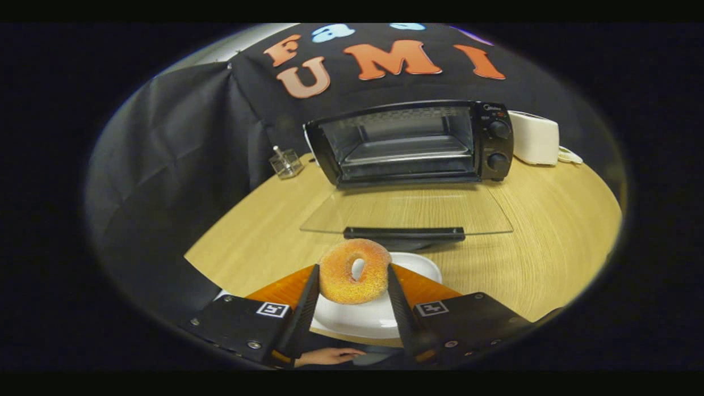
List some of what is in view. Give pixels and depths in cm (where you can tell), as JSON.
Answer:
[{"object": "counter", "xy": [553, 231]}, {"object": "toaster oven", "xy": [409, 143], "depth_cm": 40.5}, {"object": "sugared doughnut", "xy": [355, 271]}, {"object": "white plate", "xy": [372, 319]}]

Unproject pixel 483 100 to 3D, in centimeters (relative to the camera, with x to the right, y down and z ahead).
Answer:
(51.6, -45.4, 49.2)

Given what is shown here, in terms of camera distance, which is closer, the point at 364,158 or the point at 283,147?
the point at 364,158

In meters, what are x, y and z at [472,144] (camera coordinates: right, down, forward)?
(0.206, -0.107, 0.260)

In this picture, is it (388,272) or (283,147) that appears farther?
(283,147)

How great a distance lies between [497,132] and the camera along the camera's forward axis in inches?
8.03

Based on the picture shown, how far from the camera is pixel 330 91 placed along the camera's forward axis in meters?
0.69

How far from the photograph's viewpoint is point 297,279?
11.2cm

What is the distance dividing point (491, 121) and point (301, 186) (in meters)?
0.50

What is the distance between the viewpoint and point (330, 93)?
70.3 cm

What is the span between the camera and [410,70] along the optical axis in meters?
0.52

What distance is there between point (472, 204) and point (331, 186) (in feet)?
1.08

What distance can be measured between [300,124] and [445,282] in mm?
969

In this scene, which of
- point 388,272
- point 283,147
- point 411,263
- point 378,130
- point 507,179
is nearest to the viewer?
point 388,272

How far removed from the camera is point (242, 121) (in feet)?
2.76

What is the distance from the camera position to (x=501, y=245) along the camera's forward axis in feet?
0.61

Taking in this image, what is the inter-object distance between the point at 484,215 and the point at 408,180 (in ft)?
0.52

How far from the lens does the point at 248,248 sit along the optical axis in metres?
0.34
